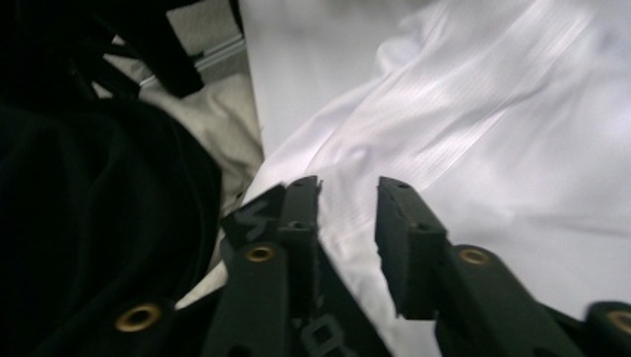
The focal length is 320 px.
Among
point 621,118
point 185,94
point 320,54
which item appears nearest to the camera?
point 621,118

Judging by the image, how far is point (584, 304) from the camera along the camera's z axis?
12.8 cm

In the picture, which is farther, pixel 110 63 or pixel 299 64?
pixel 110 63

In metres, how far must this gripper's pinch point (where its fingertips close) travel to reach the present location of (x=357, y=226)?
0.065

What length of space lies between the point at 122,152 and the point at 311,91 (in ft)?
0.535

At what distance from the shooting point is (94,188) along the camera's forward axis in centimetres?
23.7

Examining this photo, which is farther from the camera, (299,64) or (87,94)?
(87,94)

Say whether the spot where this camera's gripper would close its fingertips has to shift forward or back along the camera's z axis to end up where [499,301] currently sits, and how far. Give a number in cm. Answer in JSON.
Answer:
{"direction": "back", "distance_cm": 6.1}

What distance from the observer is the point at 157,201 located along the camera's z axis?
0.249 m

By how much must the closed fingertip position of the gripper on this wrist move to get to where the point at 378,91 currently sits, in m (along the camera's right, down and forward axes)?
(0.024, -0.051, 0.052)

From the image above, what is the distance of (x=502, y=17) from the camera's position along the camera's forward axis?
0.149m

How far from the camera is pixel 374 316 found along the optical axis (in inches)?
6.04

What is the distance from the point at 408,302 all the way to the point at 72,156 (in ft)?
0.907

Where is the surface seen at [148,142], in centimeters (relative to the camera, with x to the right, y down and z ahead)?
(-15.2, -3.3, 29.3)

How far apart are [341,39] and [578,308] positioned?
0.651 ft

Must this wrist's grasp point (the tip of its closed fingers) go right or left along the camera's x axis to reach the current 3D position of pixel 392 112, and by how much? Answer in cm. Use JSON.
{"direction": "right", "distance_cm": 3.0}

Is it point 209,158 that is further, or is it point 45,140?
point 209,158

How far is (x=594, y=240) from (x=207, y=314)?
15.5 cm

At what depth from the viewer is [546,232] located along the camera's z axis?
141mm

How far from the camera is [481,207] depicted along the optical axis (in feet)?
0.507

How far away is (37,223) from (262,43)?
0.687 ft

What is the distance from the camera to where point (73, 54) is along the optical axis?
1153 millimetres

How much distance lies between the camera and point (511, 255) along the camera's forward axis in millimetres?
143

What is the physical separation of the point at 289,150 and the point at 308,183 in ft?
0.329

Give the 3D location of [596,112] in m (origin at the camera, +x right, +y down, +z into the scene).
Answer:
(0.131, -0.031, 0.150)

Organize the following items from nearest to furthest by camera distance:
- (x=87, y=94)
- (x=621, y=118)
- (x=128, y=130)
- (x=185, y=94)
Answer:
(x=621, y=118) → (x=128, y=130) → (x=185, y=94) → (x=87, y=94)

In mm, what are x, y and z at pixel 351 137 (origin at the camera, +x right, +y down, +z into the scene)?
(20, -22, 173)
